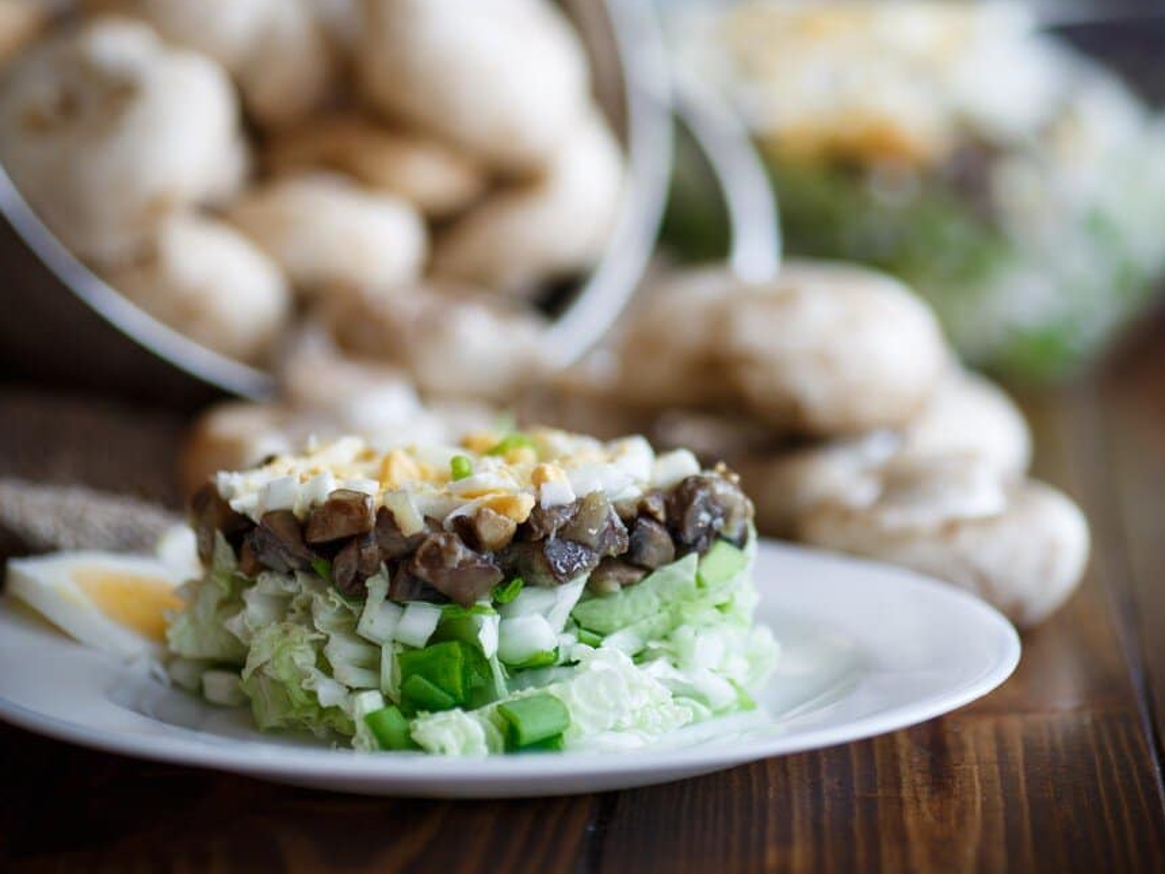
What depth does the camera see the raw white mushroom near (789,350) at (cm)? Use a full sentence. The distance from the camera to the raw white mushroom near (789,350) is 55.5 cm.
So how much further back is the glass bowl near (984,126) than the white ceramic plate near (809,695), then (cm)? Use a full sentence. Along the optical axis, the glass bowl near (984,126) is offset behind the white ceramic plate near (809,695) by 25.8 cm.
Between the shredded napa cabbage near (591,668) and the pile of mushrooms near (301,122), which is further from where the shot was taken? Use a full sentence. Between the pile of mushrooms near (301,122) and the shredded napa cabbage near (591,668), the one lying at greater depth is the pile of mushrooms.
